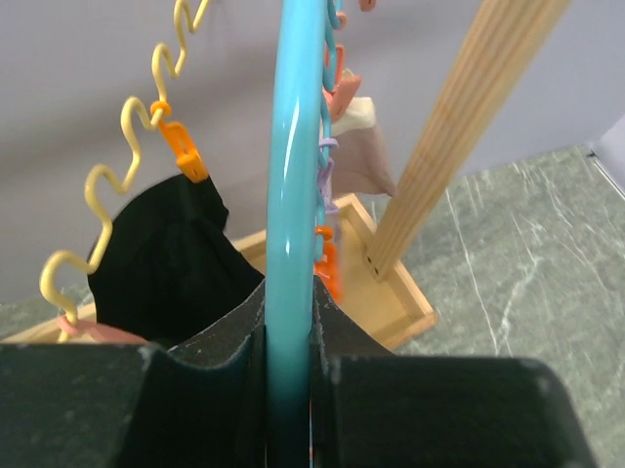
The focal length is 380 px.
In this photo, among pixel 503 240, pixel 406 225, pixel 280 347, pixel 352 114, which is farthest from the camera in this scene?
pixel 503 240

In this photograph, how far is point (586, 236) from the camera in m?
0.685

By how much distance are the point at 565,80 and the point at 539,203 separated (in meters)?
0.228

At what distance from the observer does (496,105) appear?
0.283 m

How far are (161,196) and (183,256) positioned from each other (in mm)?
53

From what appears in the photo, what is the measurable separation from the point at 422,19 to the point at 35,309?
2.007 ft

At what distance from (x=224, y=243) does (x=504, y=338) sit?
468 mm

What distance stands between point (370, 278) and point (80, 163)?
0.419 meters

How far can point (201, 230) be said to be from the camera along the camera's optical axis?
0.323 m

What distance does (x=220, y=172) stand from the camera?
18.05 inches

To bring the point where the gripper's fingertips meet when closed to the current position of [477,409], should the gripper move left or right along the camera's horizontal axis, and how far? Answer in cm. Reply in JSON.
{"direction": "right", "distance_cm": 1.9}

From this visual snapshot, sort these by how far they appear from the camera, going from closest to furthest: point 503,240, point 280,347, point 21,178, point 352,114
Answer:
point 280,347
point 352,114
point 21,178
point 503,240

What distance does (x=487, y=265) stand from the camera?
2.099ft

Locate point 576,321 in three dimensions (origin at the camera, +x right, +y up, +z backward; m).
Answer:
(0.425, -0.136, -0.606)

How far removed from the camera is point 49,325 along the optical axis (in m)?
0.490

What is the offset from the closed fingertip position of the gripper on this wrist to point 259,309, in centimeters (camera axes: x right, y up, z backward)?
(-0.8, -0.2, 4.6)

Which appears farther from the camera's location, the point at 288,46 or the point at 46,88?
the point at 46,88

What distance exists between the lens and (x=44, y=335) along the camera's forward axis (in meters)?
0.483

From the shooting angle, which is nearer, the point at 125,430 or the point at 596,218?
the point at 125,430

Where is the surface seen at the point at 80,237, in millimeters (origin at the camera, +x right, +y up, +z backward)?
(-286, -1, -470)

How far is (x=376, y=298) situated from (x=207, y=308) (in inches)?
12.10

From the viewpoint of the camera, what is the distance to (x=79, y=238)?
0.471 m

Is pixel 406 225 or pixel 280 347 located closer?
pixel 280 347

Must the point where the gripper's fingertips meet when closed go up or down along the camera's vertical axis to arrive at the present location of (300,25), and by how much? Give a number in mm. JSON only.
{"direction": "up", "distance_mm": 69}

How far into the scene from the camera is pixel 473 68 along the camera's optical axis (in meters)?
0.282

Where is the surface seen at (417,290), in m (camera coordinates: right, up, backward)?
(0.153, -0.077, -0.550)

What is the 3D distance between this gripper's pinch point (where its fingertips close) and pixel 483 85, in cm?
22.6
